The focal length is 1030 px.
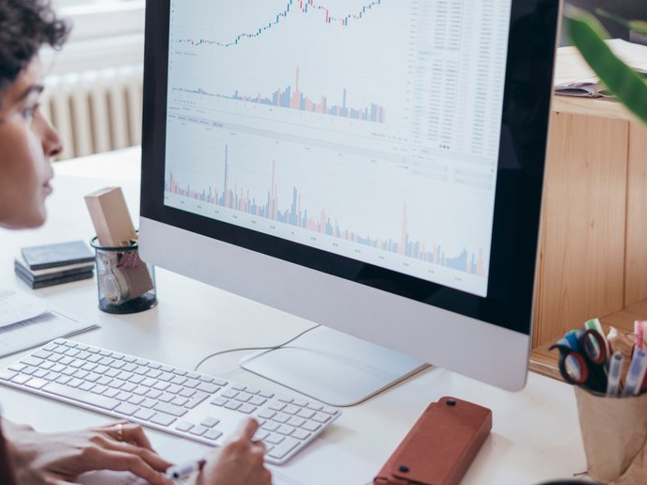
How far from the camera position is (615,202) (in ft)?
4.04

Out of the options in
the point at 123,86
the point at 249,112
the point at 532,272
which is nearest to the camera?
the point at 532,272

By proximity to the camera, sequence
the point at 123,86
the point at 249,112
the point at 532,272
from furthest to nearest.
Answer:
the point at 123,86, the point at 249,112, the point at 532,272

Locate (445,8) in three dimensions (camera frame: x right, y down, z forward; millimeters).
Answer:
(107, -205, 902)

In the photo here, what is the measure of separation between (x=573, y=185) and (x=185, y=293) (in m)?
0.53

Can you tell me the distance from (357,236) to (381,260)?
0.12ft

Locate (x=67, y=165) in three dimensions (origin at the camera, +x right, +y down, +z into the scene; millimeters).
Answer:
(-519, -156, 2095)

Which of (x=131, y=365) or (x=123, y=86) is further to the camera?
(x=123, y=86)

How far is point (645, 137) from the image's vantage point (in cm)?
124

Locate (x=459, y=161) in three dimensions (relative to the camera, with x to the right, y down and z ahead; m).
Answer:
(0.12, -0.07, 0.91)

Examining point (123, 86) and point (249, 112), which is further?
point (123, 86)

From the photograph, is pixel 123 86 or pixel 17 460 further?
pixel 123 86

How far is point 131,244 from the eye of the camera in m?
1.31

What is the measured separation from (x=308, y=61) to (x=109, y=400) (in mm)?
399

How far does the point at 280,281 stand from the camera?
43.7 inches

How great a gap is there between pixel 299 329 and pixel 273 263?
0.53 ft

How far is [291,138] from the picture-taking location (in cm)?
106

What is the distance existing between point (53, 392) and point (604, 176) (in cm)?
66

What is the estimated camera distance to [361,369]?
1.12 meters

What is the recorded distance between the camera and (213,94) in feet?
3.76

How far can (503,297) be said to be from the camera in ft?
2.94

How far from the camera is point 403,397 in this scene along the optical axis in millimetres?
1069

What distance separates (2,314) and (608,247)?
76 centimetres
